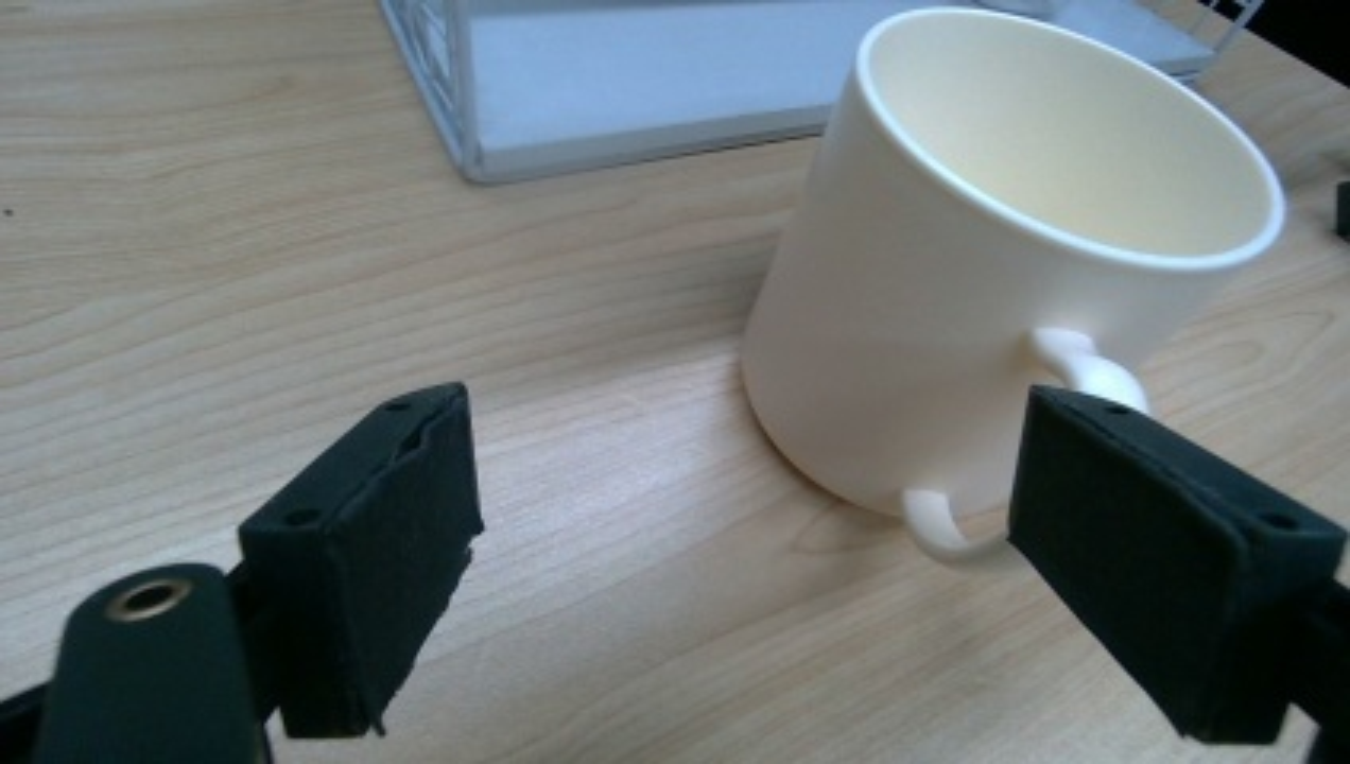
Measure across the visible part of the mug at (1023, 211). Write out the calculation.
Physical size ~ 11.6 cm
Endpoints: (844, 497), (1122, 55)
Size in the image = sqrt((1122 - 844)**2 + (497 - 55)**2) = 522 px
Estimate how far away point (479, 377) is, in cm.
18.2
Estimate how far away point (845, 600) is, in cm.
16.2
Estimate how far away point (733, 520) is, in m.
0.169
